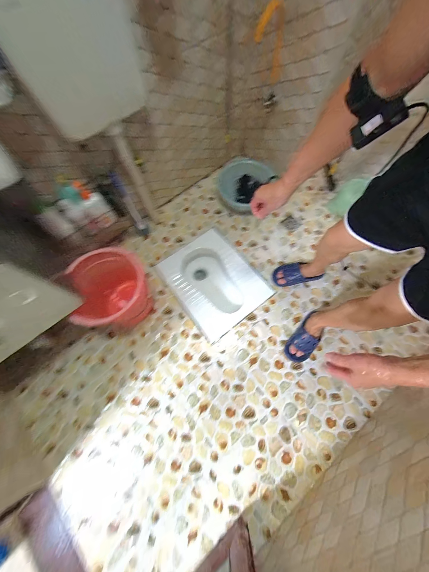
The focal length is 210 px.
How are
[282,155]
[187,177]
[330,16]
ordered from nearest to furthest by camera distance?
[330,16] → [282,155] → [187,177]

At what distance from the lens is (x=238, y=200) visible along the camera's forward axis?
123.9 cm

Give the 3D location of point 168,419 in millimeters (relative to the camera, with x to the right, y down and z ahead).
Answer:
(-200, 586, 922)

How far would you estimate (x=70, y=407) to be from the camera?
94.1 centimetres

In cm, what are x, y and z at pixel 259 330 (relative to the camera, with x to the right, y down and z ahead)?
(21.8, 21.5, 102.4)

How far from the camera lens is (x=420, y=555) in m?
0.45

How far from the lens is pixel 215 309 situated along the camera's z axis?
1067 millimetres

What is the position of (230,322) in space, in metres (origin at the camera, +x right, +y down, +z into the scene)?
(0.078, 0.181, 1.044)

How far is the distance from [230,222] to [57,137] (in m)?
0.83

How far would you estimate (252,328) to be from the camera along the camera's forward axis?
40.48 inches

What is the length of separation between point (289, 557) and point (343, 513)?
21.8cm

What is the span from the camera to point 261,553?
2.424ft

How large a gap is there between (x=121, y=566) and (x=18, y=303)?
100.3 centimetres

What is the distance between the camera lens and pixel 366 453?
76.1 centimetres

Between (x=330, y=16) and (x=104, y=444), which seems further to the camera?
(x=104, y=444)

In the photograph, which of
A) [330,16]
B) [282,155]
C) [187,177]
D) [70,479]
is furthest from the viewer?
[187,177]

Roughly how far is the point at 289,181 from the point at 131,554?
1349 millimetres

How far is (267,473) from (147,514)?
48.9 cm

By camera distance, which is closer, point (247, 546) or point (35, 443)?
point (247, 546)

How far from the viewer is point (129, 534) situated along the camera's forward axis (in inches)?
31.15

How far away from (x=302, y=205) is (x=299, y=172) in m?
0.86

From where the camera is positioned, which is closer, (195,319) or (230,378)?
(230,378)

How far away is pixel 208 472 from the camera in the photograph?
84.7 cm
